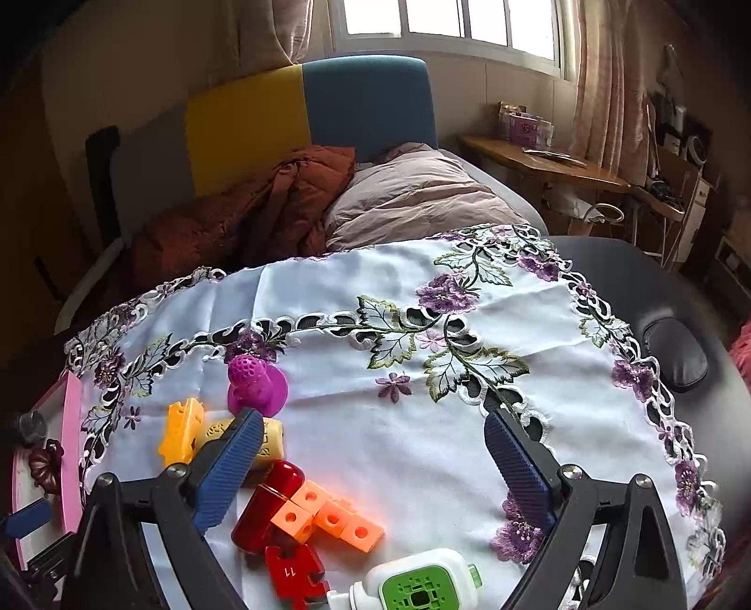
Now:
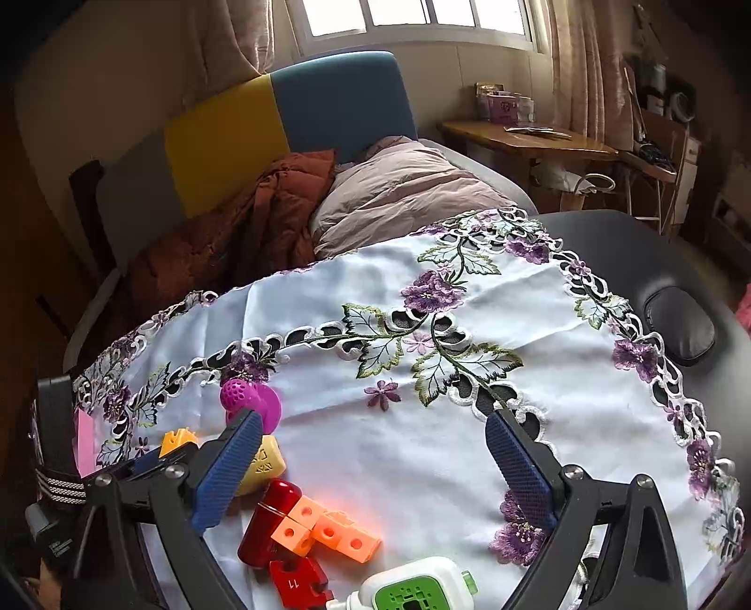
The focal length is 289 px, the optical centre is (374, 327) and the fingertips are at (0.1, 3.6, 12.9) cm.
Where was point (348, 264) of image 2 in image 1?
[365, 258]
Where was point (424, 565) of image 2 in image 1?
[433, 555]
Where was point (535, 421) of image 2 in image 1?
[538, 426]
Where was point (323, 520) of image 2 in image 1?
[327, 506]
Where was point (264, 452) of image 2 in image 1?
[266, 437]
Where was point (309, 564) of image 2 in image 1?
[308, 551]
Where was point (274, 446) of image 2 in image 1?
[279, 431]
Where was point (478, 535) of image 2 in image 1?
[480, 531]
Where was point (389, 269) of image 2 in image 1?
[405, 268]
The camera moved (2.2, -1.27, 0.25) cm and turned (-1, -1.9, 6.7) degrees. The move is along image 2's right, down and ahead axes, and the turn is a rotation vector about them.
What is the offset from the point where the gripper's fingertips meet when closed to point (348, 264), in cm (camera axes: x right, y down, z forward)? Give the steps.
Same point in image 1: (365, 258)
Lens distortion: small
Corrected for the turn = (365, 258) rotated by (1, 1.9, -6.7) degrees = (366, 254)
Disparity in x = 366 - 348 = 18 px
Pixels from centre = 366 - 374 = -8 px
Depth = (focal length * move right - pixels from centre * move ahead) / disparity = (289 * 2.2 - (-8) * 0.25) / 18 = (635.8 - (-2)) / 18 = 637.8 / 18 = 35.4 cm
Right of the camera: about -3.2 cm
Down from the camera: about -7.9 cm
From the fingertips = (right, down, depth) - fingertips = (-3.2, -7.9, 35.4) - (0.1, 3.6, 12.9) = (-3.3, -11.5, 22.5) cm
If I closed now, would that point be between the fingertips? no
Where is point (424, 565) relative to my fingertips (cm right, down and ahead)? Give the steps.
Same point in image 1: (433, 555)
Lens distortion: too large to triangulate
Estimated depth: about 11.4 cm
Right of the camera: about 2.7 cm
Down from the camera: about 12.7 cm
From the fingertips = (right, down, depth) - fingertips = (2.7, 12.7, 11.4) - (0.1, 3.6, 12.9) = (2.6, 9.1, -1.5) cm
If I closed now, would that point be between the fingertips? no
